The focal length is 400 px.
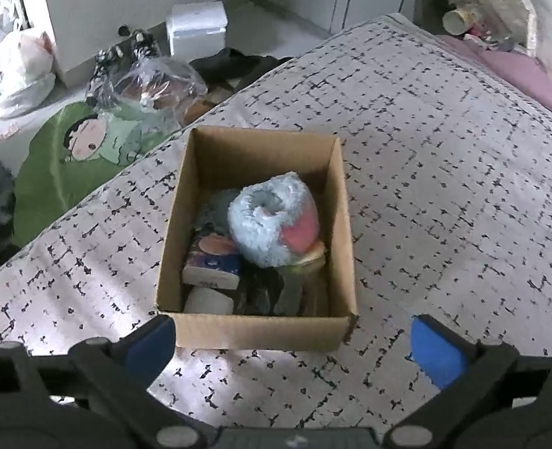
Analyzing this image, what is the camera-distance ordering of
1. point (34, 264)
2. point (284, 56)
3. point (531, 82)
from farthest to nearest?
point (284, 56)
point (531, 82)
point (34, 264)

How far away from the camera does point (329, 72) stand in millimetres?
574

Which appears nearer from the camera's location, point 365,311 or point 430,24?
point 365,311

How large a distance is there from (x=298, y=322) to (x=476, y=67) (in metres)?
0.597

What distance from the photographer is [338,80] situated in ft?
1.862

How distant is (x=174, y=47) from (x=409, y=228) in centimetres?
108.5

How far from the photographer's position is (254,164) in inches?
16.39

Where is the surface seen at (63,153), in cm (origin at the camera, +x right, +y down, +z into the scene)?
(-61.6, -20.5, 102.7)

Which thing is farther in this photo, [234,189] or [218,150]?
[234,189]

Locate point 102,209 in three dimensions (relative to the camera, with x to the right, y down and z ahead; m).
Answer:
(-0.193, -0.017, 0.414)

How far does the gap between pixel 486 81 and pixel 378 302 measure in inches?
18.69

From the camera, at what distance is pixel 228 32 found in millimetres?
1419

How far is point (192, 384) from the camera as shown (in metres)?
0.331

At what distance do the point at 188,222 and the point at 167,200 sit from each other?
6.8 centimetres

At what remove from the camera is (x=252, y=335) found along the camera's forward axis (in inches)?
11.84

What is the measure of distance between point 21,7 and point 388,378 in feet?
4.949

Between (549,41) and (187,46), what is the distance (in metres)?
1.071

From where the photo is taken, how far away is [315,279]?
369mm

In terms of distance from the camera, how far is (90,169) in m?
1.004

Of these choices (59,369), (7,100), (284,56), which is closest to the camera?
(59,369)

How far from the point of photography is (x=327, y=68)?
1.895 feet

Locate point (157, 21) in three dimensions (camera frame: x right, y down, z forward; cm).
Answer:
(-44.5, -75.0, 130.0)

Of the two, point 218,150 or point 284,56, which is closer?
point 218,150
